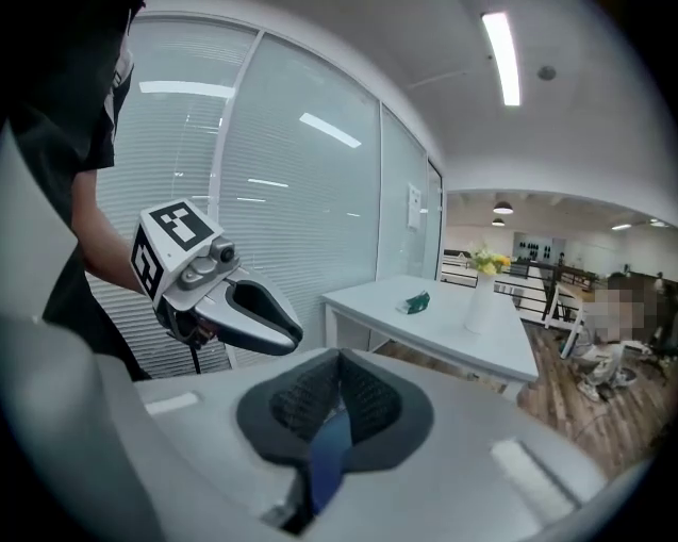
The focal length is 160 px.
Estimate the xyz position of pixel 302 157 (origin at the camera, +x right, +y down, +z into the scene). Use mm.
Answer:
(-197, -615, 748)

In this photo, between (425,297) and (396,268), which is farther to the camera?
(396,268)

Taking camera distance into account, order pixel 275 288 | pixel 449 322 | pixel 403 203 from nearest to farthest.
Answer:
1. pixel 275 288
2. pixel 449 322
3. pixel 403 203

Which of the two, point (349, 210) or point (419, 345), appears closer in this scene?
point (419, 345)

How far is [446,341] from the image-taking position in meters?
0.477

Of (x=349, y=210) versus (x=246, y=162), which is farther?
(x=349, y=210)

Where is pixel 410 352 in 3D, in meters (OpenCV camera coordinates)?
(0.753, 0.873, 1.513)

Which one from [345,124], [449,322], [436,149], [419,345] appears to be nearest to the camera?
[419,345]

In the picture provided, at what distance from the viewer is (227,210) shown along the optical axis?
1.900ft

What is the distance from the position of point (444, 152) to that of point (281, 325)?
12.466 ft

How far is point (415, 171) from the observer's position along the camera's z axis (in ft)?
5.284

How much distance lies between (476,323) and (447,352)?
0.643ft

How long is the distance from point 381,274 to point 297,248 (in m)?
0.824

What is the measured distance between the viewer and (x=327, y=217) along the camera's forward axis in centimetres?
92.5

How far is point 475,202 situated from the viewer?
10.993ft

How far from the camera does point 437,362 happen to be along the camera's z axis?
52.15 inches

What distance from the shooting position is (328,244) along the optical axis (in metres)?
0.964

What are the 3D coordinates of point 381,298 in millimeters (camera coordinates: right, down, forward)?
(245, 160, 898)

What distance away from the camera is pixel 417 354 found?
1.492m

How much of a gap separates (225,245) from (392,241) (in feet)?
4.726

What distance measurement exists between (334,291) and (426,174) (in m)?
2.067

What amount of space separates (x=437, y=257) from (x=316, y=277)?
2.594 metres

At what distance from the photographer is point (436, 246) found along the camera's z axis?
253.2cm
